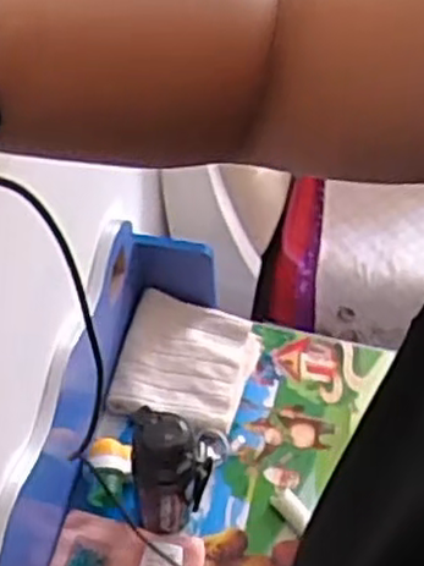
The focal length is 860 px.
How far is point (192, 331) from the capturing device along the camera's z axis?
3.925 ft

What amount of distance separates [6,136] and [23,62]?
0.030 meters

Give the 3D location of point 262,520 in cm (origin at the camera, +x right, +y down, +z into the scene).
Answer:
(6.3, 29.9, 107.4)

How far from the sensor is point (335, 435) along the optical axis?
1.148m

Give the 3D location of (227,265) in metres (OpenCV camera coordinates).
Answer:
(0.025, -0.027, 1.437)

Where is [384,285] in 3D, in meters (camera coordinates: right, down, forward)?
(0.281, 0.006, 1.453)

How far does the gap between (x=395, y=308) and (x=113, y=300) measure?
0.568 meters

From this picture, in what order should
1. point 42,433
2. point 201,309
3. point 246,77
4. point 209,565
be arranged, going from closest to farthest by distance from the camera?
1. point 246,77
2. point 42,433
3. point 209,565
4. point 201,309

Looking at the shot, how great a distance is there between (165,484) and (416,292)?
697 mm

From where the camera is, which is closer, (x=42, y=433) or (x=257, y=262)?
(x=42, y=433)

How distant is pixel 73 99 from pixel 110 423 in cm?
81.2

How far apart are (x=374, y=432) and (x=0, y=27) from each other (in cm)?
26.2

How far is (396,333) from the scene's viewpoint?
1483 millimetres

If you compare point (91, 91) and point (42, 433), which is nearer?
point (91, 91)

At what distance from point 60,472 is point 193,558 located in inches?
7.85

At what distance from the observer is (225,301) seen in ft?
4.752

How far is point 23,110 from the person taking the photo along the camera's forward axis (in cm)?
35.1

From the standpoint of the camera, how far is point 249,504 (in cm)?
108.5

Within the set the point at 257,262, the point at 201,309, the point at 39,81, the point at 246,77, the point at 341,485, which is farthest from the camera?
the point at 257,262

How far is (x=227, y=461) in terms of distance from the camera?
3.682 feet

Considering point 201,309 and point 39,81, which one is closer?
point 39,81

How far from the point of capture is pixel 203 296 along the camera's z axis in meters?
1.221

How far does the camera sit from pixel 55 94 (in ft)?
1.169
